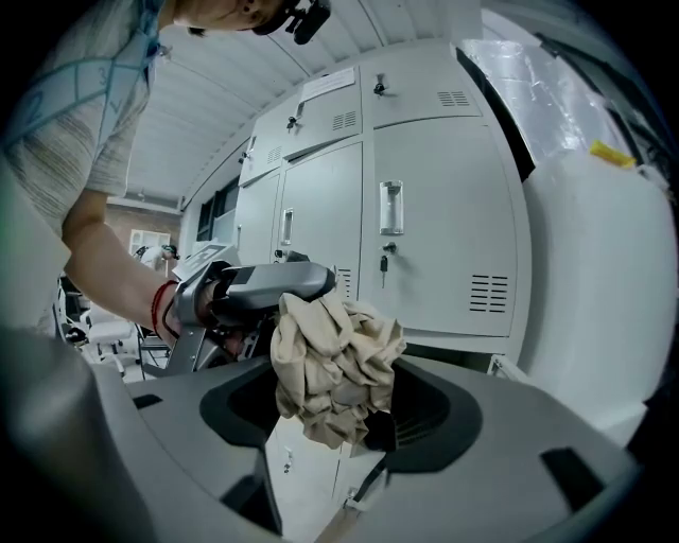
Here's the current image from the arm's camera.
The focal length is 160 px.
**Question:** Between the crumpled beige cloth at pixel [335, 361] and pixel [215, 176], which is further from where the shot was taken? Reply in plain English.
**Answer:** When pixel [215, 176] and the crumpled beige cloth at pixel [335, 361] are compared by camera distance, the farther is pixel [215, 176].

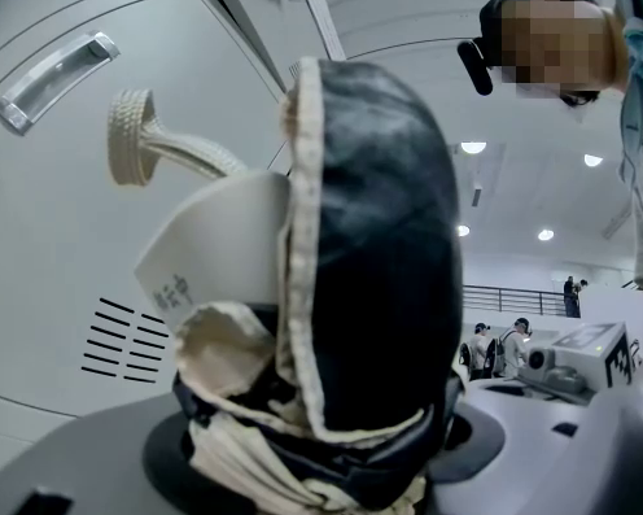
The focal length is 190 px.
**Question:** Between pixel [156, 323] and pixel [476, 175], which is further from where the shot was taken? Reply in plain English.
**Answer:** When pixel [476, 175] and pixel [156, 323] are compared by camera distance, the farther is pixel [476, 175].

